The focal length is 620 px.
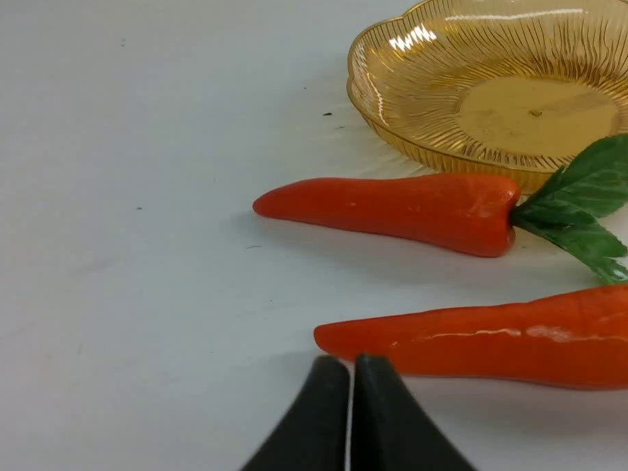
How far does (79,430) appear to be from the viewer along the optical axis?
263mm

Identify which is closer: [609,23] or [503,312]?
[503,312]

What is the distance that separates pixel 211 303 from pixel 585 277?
0.191 meters

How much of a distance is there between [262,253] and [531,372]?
0.512ft

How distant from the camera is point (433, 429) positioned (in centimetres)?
8.5

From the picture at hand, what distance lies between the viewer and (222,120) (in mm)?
454

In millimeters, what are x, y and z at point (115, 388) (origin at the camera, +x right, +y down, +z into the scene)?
(-88, 68, 278)

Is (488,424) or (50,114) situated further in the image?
(50,114)

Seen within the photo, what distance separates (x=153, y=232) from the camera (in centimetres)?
36.0

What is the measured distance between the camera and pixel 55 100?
489 mm

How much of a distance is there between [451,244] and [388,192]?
43mm

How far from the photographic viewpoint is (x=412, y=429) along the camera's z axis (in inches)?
3.40

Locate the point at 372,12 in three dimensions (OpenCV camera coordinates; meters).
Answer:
(0.056, -0.213, 0.596)

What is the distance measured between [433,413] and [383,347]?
34 mm

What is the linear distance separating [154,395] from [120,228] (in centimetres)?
12.4

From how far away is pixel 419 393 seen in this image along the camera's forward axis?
26.5 centimetres

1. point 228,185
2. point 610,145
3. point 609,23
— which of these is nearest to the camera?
point 610,145

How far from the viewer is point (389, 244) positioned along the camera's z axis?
1.116 ft

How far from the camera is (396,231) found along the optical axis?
13.09 inches

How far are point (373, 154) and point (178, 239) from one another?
140 mm

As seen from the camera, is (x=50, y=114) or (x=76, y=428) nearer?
(x=76, y=428)

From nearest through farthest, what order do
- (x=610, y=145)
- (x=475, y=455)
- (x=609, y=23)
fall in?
(x=475, y=455), (x=610, y=145), (x=609, y=23)

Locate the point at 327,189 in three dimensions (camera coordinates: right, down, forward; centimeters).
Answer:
(0.8, -2.5, 34.3)
